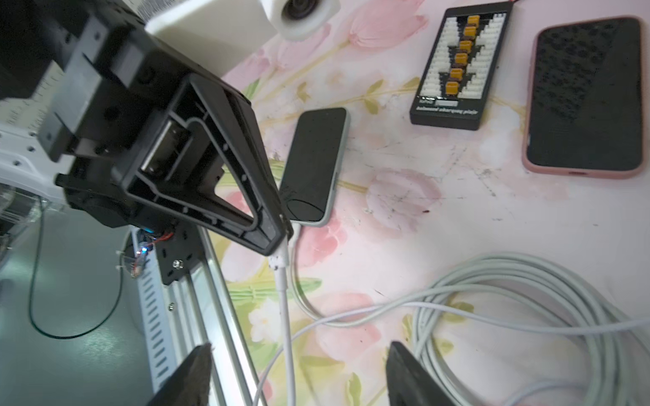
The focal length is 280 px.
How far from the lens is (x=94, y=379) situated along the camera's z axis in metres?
0.355

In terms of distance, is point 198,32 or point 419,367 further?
point 198,32

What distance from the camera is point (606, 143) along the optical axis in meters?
0.254

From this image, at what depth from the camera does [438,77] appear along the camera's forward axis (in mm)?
325

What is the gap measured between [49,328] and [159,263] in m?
0.252

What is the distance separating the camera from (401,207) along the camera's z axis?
302 millimetres

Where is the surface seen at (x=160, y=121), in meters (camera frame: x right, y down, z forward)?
(-0.074, -0.034, 0.120)

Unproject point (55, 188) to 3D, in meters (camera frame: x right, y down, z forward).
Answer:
(-0.296, -0.015, 0.280)

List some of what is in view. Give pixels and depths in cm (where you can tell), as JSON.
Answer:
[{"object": "charging cable", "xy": [288, 323]}, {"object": "grey cable coil", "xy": [551, 345]}, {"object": "pale case", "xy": [315, 165], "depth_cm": 34.8}]

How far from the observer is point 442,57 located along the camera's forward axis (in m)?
0.334

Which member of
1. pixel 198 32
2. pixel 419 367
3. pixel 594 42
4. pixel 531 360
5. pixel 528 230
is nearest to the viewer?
pixel 419 367

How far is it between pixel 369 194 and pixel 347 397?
18.3 cm

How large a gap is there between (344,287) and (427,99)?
0.206 meters

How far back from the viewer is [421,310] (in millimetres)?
255

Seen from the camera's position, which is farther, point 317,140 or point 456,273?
point 317,140

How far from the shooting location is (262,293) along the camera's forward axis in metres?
0.322

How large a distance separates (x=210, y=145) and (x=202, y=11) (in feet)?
0.185

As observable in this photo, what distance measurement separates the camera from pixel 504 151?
0.288m
